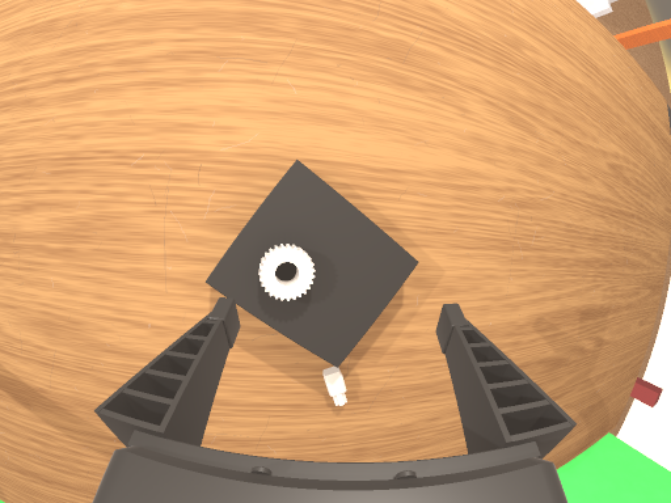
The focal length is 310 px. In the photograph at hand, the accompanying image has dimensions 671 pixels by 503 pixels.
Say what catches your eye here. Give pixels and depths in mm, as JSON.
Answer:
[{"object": "plug", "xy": [336, 385], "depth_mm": 264}, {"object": "box", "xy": [337, 254], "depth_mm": 230}, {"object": "gear", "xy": [291, 284], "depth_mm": 212}]

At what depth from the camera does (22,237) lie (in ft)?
0.604

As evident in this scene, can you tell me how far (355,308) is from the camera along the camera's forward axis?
0.786 feet

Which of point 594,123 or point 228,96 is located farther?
point 594,123

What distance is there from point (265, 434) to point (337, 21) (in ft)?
1.319

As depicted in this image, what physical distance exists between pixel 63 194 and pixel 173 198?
11.1cm

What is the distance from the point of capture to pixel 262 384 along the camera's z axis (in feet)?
0.857

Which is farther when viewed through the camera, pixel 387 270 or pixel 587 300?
pixel 587 300

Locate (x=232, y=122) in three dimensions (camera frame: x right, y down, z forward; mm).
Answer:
(-82, -103, 223)

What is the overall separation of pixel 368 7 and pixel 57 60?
0.307 metres

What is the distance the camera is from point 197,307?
23.8 centimetres

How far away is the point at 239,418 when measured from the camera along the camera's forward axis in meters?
0.260

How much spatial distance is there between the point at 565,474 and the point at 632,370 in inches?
12.61

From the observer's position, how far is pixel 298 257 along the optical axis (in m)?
0.210

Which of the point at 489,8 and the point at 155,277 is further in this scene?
the point at 489,8

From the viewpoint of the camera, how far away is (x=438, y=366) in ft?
1.004

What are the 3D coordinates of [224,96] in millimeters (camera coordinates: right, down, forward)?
(-89, -125, 218)

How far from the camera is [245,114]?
22.5cm
